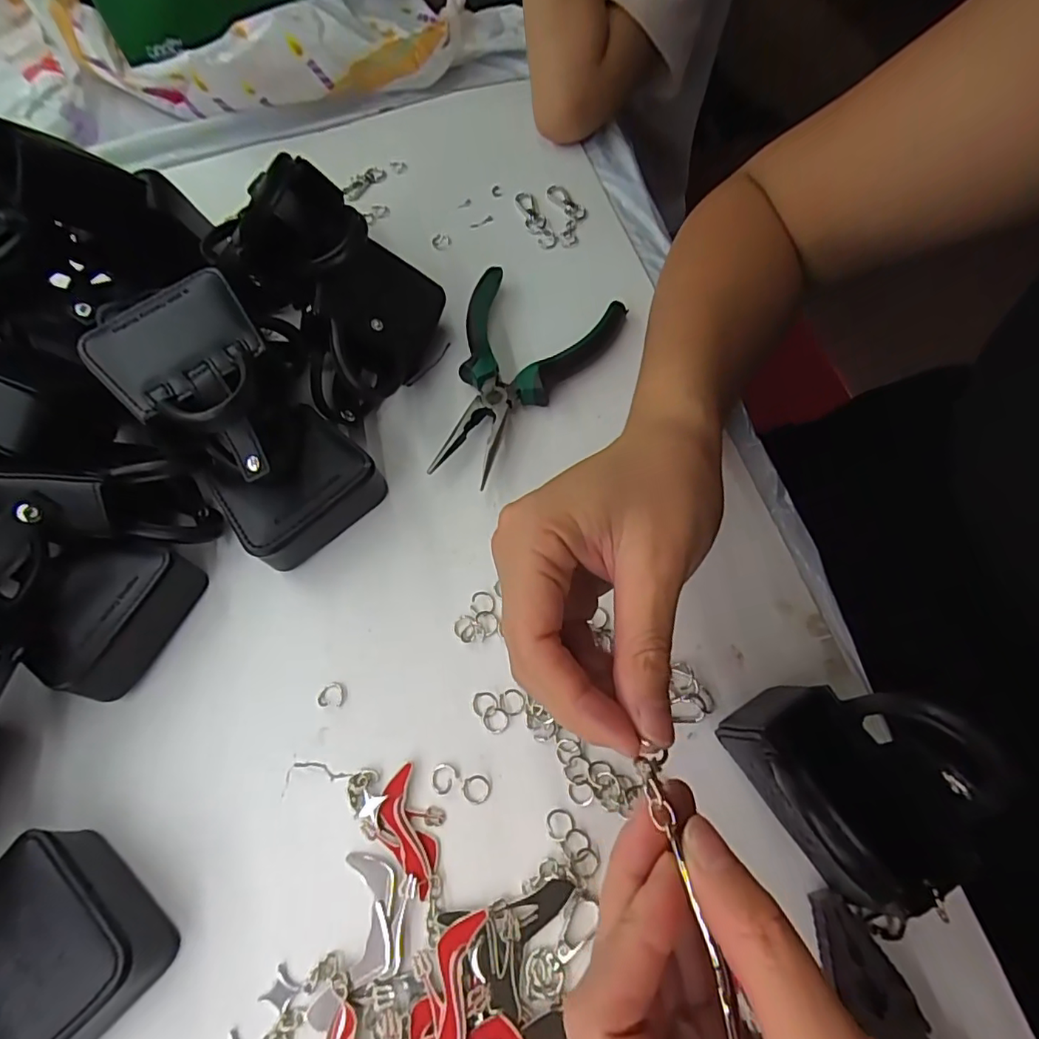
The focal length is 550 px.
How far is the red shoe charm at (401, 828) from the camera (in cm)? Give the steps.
Edge pixels: (390, 780), (426, 898)
Real span parallel to the image plane ≈ 5.5 cm
Apparent span = √((426 - 390)² + (898 - 780)²) = 123 px
Distance from the camera = focal length · real span / apparent span = 550 · 5.5 / 123 = 24.6 cm
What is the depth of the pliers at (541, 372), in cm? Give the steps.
Edge pixels: (490, 267), (431, 473)
Real span parallel to the image plane ≈ 13.0 cm
Apparent span = √((490 - 431)² + (473 - 267)²) = 214 px
Distance from the camera = focal length · real span / apparent span = 550 · 13.0 / 214 = 33.4 cm
